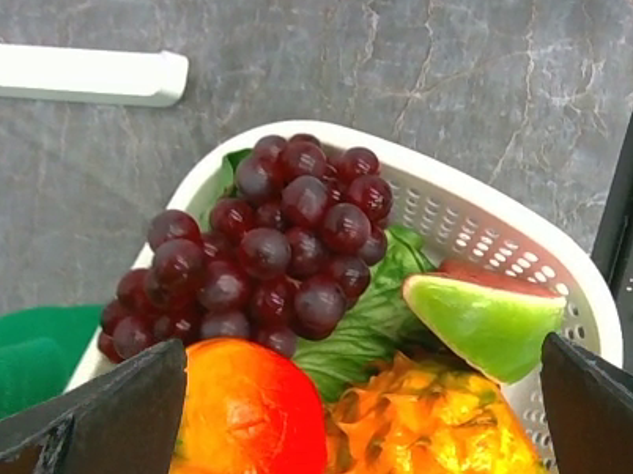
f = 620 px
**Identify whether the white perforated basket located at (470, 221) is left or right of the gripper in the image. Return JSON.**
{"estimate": "right"}

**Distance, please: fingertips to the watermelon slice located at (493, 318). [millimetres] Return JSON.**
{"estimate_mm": 105}

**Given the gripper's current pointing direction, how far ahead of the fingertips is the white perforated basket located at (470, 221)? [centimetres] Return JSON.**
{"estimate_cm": 14.8}

